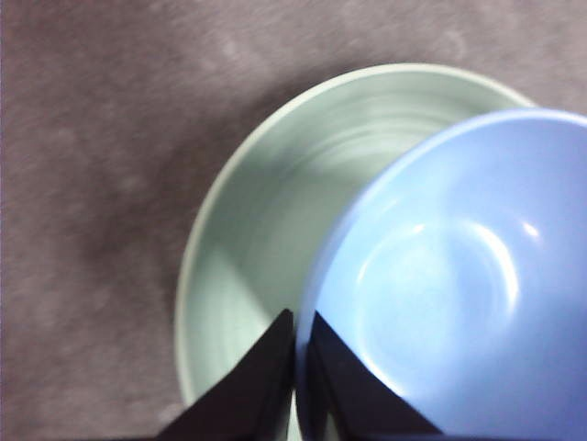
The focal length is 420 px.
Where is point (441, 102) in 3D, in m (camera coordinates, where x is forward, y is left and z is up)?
(0.177, -0.060, 0.050)

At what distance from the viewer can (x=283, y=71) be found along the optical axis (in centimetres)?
18.0

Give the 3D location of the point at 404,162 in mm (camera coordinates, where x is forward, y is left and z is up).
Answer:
(110, -27, 16)

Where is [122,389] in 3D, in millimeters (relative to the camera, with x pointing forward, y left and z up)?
(156, 66, -63)

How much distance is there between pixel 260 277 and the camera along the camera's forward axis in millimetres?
165

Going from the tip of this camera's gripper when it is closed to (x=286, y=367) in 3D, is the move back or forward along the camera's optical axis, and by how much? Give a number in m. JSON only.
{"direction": "back", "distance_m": 0.026}

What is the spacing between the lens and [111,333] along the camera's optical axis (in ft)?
0.51

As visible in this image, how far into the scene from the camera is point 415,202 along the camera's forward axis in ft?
0.50

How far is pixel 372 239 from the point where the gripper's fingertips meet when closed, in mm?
47

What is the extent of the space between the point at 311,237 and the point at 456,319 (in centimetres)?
6.6

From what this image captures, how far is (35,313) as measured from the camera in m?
0.15

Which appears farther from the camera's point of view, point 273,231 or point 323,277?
point 273,231

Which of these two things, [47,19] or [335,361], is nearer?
[335,361]

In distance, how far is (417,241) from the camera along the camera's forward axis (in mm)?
161

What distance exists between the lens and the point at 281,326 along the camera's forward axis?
108mm

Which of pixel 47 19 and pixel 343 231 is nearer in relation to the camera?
pixel 343 231

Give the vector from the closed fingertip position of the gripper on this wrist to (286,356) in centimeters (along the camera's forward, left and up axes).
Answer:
(-2.8, 0.4, -0.1)

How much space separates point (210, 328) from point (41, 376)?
63 millimetres

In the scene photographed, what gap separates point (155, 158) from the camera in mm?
165

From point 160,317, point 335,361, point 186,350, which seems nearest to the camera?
point 335,361

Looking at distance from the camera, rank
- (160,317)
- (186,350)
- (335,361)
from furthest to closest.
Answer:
(160,317), (186,350), (335,361)

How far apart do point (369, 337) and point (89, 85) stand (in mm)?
143

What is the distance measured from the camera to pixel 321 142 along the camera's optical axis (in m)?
0.17

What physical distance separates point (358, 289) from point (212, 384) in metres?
0.06

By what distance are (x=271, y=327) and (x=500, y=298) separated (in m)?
0.10

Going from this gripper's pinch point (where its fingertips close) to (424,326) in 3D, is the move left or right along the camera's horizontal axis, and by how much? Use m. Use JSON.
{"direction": "right", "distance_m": 0.047}

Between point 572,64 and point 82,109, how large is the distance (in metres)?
0.24
